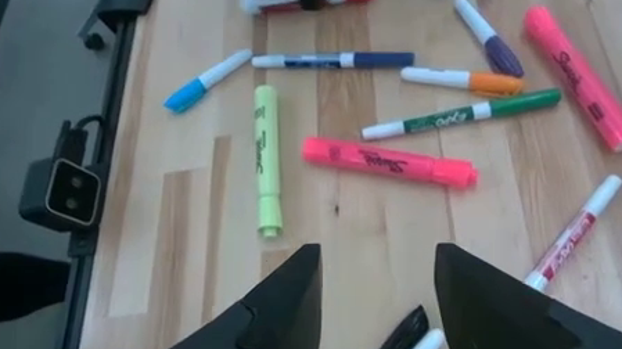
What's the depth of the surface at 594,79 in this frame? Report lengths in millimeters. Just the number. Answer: 282
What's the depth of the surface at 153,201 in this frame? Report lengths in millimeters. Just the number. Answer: 367
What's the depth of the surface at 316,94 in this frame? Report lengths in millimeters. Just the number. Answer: 362
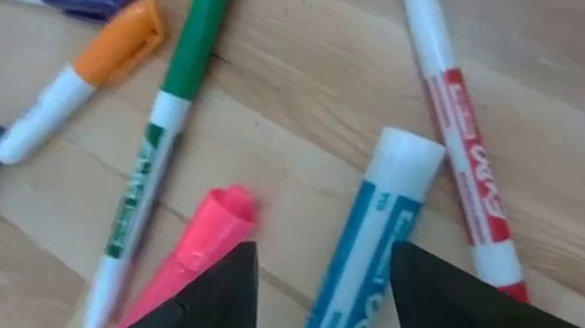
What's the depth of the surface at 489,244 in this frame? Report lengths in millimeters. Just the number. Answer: 117
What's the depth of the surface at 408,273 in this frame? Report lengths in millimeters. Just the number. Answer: 93
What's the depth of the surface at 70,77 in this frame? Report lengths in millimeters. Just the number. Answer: 153
